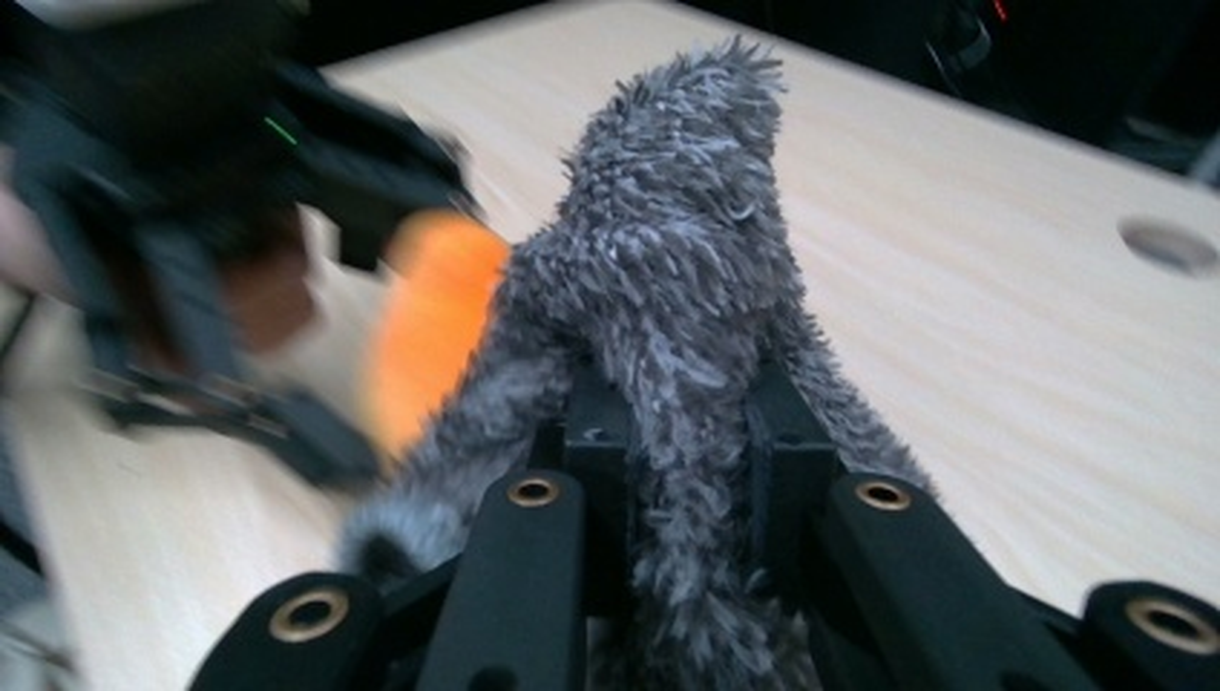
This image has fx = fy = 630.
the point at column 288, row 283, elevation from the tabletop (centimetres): 8.7
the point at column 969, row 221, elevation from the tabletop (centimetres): 0.0
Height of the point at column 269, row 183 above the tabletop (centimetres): 12.6
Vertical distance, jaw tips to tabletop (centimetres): 13.0
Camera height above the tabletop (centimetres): 21.4
